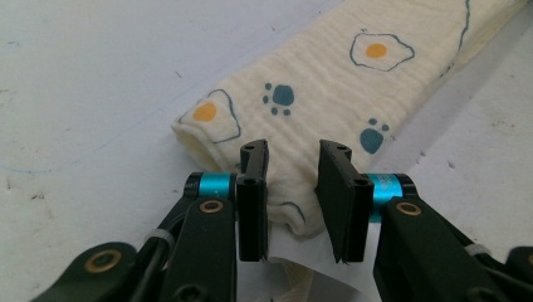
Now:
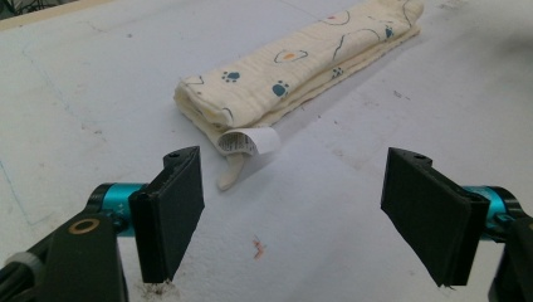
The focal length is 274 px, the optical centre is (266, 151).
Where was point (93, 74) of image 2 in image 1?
[27, 67]
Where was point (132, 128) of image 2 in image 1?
[101, 187]
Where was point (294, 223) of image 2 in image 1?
out of view
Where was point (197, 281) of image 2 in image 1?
out of view
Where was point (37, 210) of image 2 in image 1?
out of view
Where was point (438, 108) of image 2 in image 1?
out of view
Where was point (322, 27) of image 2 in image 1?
out of view
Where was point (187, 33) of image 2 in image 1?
out of view
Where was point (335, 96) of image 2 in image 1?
[441, 109]
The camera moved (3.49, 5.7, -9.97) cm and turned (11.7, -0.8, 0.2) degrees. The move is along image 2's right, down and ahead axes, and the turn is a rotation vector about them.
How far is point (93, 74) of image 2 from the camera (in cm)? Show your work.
In image 1: (27, 67)
Lens distortion: small
Corrected for the turn = (27, 67) rotated by (-11.7, 0.8, -0.2) degrees = (43, 127)
Disparity in y = 127 − 74 = 53 px
Pixels from centre = 127 − 151 = -24 px
Depth = (focal length × move down − pixels from centre × move ahead) ÷ disparity = (274 × 5.7 − (-24) × (-9.97)) ÷ 53 = (1561.8 − 239.28) ÷ 53 = 1322.52 ÷ 53 = 25.0 cm
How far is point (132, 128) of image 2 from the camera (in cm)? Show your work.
In image 1: (101, 187)
Lens distortion: small
Corrected for the turn = (101, 187) rotated by (-11.7, 0.8, -0.2) degrees = (98, 246)
Disparity in y = 246 − 128 = 118 px
Pixels from centre = 246 − 151 = 95 px
Depth = (focal length × move down − pixels from centre × move ahead) ÷ disparity = (274 × 5.7 − 95 × (-9.97)) ÷ 118 = (1561.8 − (-947.15)) ÷ 118 = 2508.95 ÷ 118 = 21.3 cm
